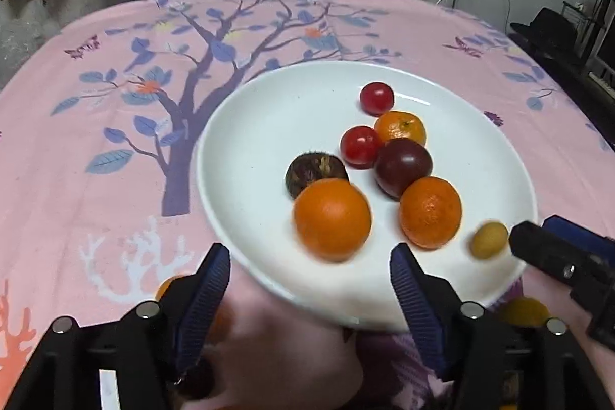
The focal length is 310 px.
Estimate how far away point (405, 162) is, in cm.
19.7
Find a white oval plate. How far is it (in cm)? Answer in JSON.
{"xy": [294, 109], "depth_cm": 27.6}
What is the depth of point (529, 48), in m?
0.943
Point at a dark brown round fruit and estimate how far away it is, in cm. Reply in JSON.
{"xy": [404, 162], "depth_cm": 19.7}
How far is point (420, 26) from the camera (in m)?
0.484
